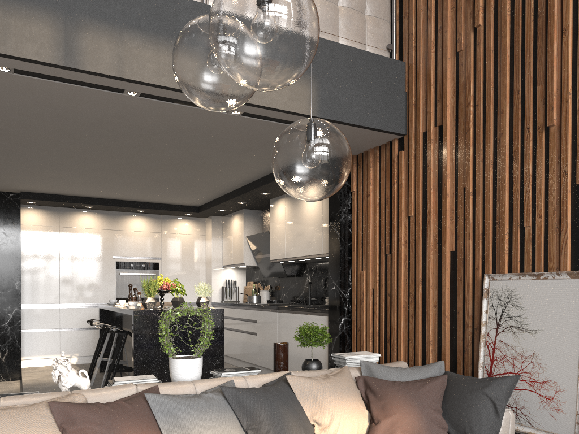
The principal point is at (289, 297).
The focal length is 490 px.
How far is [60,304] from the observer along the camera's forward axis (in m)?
7.20

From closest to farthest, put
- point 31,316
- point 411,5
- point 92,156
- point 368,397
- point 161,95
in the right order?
1. point 368,397
2. point 161,95
3. point 411,5
4. point 92,156
5. point 31,316

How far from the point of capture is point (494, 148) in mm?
3399

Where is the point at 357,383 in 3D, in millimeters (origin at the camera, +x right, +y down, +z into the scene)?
(442, 563, 3240)

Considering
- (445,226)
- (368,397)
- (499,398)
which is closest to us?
(499,398)

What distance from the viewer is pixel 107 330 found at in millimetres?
5074

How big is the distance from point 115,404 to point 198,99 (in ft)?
5.45

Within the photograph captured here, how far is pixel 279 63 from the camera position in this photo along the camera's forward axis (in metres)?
1.01

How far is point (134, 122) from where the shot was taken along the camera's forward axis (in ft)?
12.6

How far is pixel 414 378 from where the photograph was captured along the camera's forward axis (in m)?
3.26

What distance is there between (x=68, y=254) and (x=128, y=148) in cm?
330

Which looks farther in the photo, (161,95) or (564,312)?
(161,95)

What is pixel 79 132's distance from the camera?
4.10 metres

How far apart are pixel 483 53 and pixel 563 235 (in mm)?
1471

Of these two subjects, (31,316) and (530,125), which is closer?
(530,125)

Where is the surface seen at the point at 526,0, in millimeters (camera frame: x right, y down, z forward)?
(1511, -1899, 3160)

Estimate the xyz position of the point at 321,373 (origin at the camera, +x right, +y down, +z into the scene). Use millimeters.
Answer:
(212, 503, 3285)

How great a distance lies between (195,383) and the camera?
2882 millimetres

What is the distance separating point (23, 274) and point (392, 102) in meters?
5.58

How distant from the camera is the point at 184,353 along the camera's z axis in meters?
4.87

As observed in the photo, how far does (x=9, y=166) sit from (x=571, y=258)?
5293 millimetres

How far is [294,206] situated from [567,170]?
11.4 ft

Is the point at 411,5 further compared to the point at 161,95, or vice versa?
the point at 411,5
